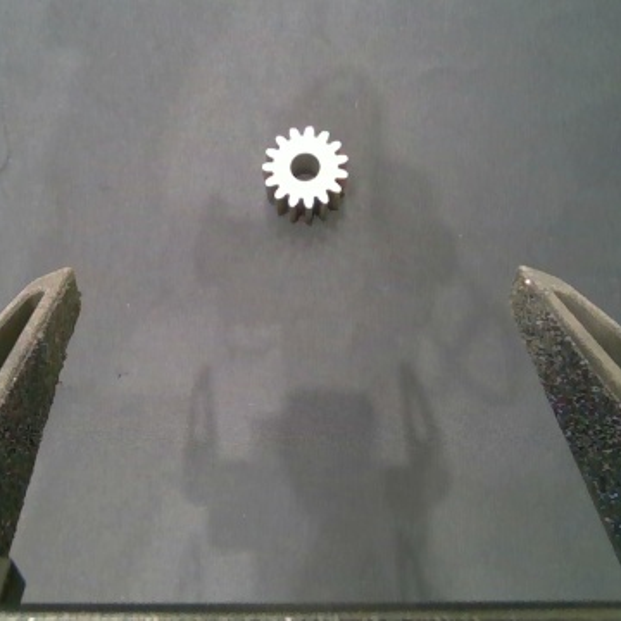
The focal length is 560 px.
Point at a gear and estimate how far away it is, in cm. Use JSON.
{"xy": [306, 166], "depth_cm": 28.5}
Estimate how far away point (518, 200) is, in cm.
28.7
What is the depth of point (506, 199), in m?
0.29
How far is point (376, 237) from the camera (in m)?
0.29
